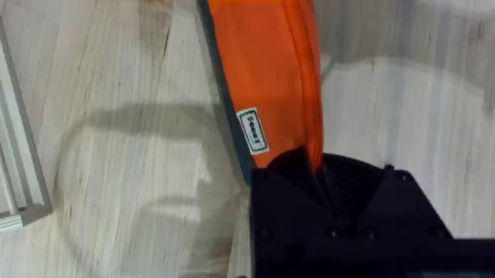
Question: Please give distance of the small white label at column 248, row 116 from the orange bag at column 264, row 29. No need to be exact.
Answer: Approximately 6cm

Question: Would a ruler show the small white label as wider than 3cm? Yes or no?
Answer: No

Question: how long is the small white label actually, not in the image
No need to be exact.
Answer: Approximately 4cm

